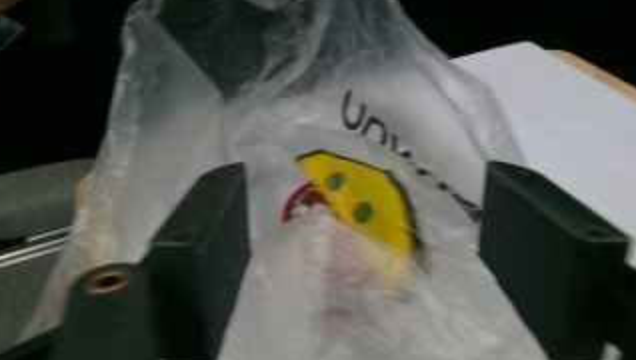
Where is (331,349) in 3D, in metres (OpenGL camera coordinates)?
(0.008, -0.097, -0.254)

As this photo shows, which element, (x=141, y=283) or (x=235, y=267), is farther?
(x=235, y=267)

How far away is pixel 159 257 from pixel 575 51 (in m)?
1.593

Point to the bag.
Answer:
(345,153)

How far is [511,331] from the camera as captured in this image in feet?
0.849

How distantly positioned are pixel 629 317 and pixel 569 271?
0.011m

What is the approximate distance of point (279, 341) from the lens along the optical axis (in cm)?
25.9

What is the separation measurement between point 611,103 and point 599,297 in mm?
442

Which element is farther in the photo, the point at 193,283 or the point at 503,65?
the point at 503,65

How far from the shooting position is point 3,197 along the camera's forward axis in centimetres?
139.0

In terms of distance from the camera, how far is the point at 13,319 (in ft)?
3.484

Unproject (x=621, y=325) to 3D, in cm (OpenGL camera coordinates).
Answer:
(5.0, -2.4, -7.2)

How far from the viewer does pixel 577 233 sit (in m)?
0.072

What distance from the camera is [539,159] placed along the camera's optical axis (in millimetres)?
371

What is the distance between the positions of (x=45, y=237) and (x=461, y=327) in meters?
1.309

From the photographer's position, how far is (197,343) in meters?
0.078

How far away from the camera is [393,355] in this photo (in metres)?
0.252
